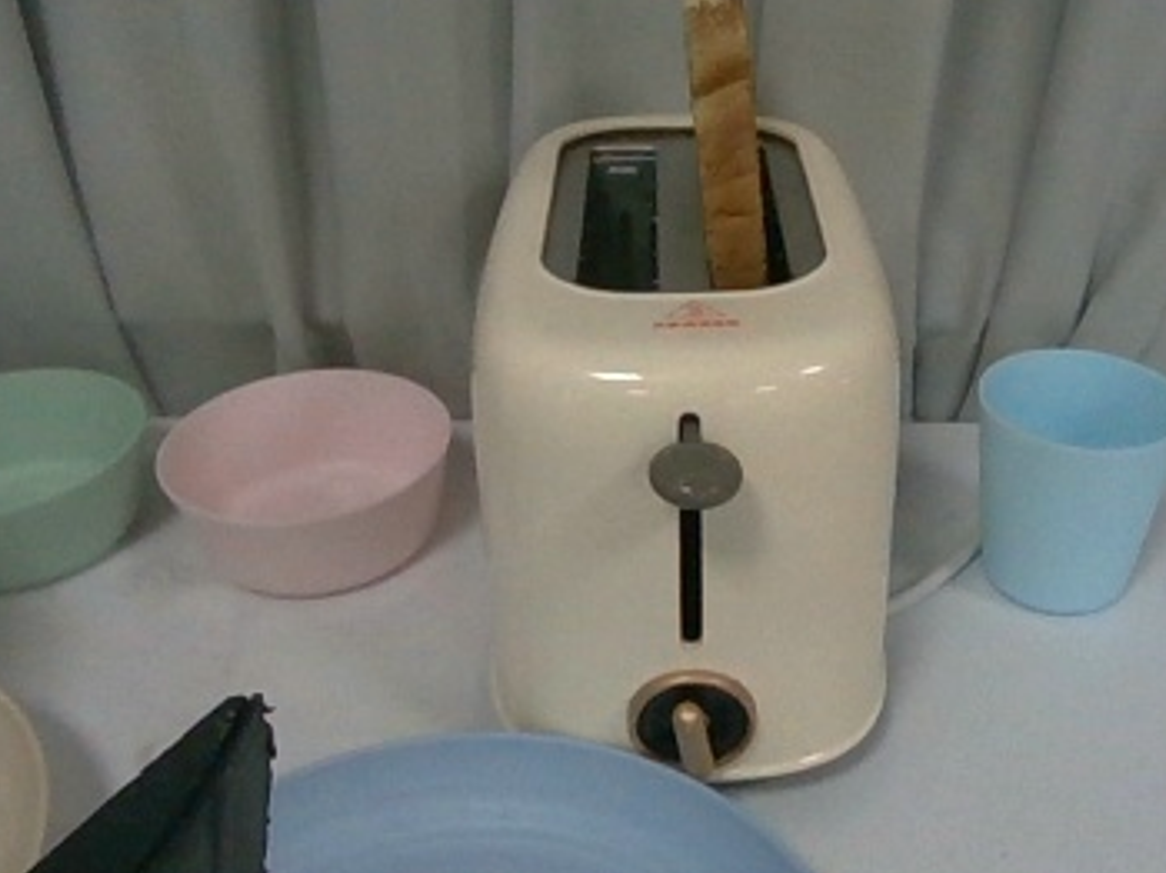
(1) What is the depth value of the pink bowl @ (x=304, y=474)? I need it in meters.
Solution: 0.590 meters.
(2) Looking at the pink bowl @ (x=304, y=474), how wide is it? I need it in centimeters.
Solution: Close to 11.4 centimeters.
